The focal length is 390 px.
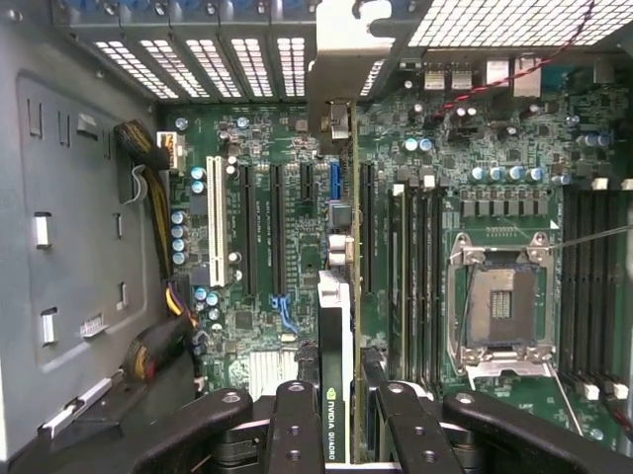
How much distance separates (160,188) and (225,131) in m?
0.056

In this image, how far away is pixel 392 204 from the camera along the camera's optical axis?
0.267m

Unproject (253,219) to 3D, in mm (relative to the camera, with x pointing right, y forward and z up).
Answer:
(-42, 268, 15)

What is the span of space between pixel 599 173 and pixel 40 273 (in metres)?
0.334

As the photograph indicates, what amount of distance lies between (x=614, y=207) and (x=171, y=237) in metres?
0.310

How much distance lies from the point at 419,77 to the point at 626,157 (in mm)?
160

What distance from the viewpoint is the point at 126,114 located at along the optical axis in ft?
0.724

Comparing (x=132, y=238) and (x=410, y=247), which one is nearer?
(x=132, y=238)

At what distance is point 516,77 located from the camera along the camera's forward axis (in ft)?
0.709

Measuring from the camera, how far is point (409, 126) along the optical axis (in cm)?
26.8

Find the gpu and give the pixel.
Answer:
(336, 295)

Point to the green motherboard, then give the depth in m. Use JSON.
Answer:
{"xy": [268, 326], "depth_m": 0.274}

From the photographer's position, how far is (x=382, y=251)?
0.273m

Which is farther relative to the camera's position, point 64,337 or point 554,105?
point 554,105

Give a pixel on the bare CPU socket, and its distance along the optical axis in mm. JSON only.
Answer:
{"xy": [505, 307], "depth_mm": 277}

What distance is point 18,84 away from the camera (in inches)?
5.45

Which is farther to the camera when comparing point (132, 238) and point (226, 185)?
point (226, 185)

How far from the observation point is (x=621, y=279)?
0.277m

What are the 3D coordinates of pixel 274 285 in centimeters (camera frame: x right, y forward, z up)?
(-2.8, 26.5, -3.0)

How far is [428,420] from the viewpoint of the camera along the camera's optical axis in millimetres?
90
